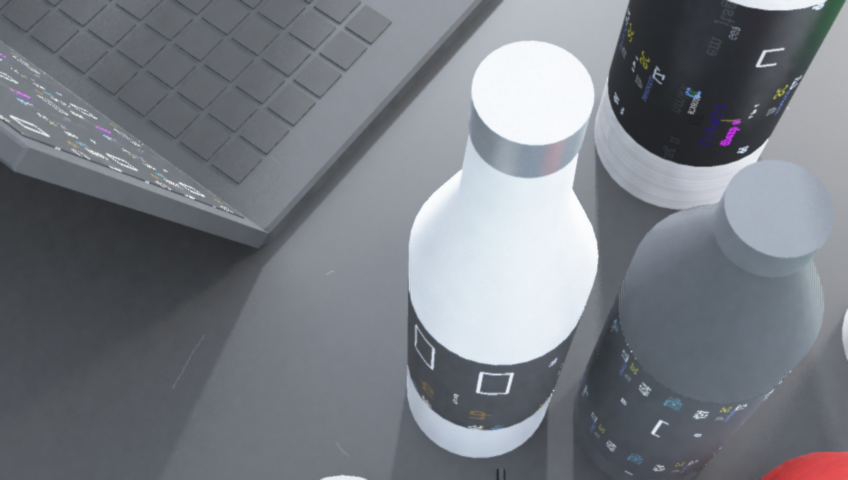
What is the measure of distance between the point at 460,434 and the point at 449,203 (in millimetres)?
145

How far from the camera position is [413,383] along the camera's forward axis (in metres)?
0.455

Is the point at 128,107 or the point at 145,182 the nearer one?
the point at 145,182

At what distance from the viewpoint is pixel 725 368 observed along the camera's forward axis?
35.6 cm

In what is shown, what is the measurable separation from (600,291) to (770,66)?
0.431 feet

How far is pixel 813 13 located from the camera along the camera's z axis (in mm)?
406

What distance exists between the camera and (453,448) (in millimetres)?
479

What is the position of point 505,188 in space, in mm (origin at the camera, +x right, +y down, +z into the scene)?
(21, -13, 305)

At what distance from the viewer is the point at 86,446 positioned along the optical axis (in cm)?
48.4

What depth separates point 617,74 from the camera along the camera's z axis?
49.4cm

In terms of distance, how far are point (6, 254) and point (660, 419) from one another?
0.970ft

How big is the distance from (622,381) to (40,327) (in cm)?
25.5

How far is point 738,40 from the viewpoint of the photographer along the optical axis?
41.8 centimetres

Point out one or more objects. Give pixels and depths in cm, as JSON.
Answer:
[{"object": "bottle", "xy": [502, 257], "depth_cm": 33.5}]

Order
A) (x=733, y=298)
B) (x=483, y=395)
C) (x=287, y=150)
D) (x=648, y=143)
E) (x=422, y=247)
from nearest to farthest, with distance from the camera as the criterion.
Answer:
(x=733, y=298), (x=422, y=247), (x=483, y=395), (x=648, y=143), (x=287, y=150)

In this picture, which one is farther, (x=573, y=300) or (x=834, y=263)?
(x=834, y=263)

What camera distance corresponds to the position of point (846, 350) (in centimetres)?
50.5

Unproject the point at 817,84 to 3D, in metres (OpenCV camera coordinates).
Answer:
(0.190, -0.075, 0.566)
